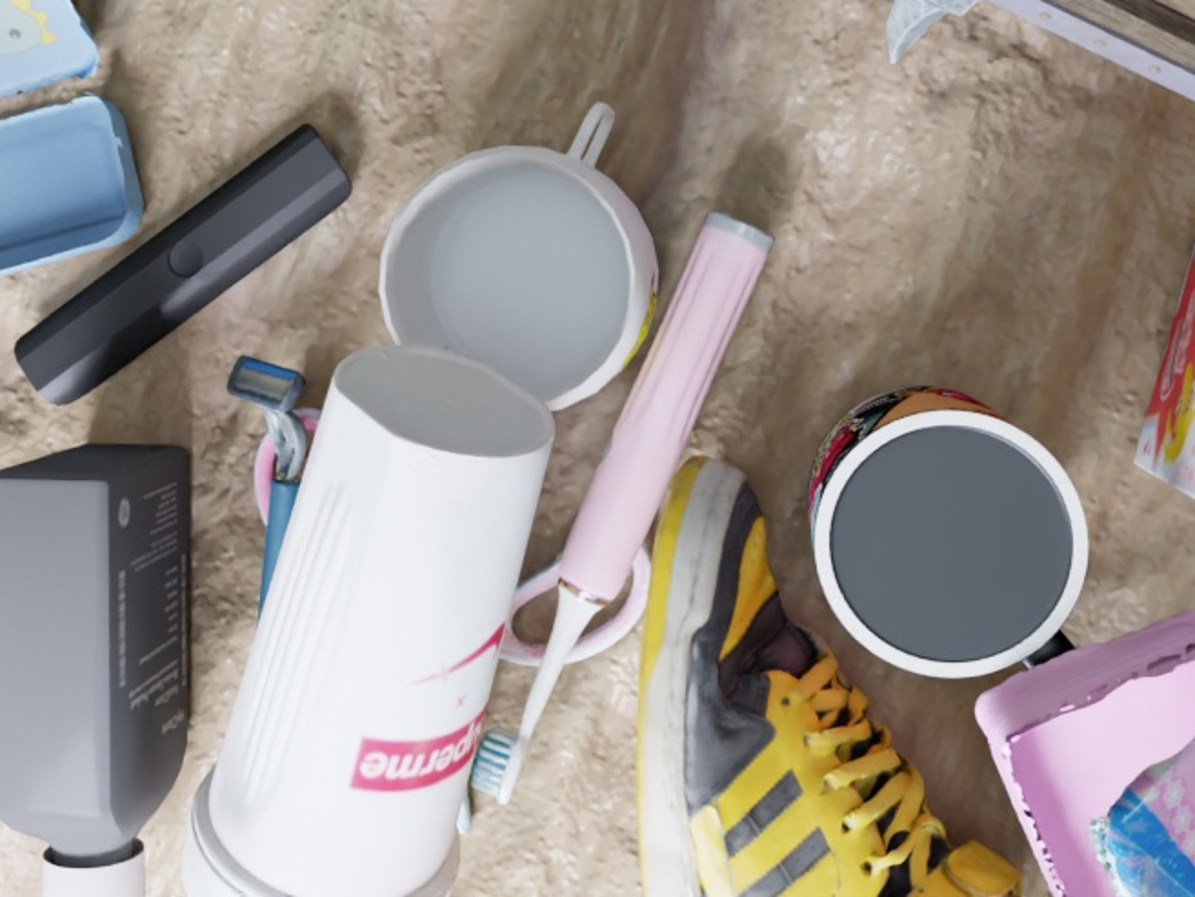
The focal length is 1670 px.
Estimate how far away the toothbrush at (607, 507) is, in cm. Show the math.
Edges: (766, 232), (480, 794)
Physical span across the line of sight ~ 22.4 cm
Span in pixels = sqrt((766 - 480)**2 + (794 - 232)**2) = 631 px
Depth = focal length * physical span / span in pixels = 1670 * 22.4 / 631 = 59.3 cm
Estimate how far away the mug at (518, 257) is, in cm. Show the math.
Edges: (593, 105), (591, 397)
Physical span across the line of sight ~ 10.3 cm
Span in pixels = sqrt((593 - 591)**2 + (397 - 105)**2) = 292 px
Depth = focal length * physical span / span in pixels = 1670 * 10.3 / 292 = 58.9 cm
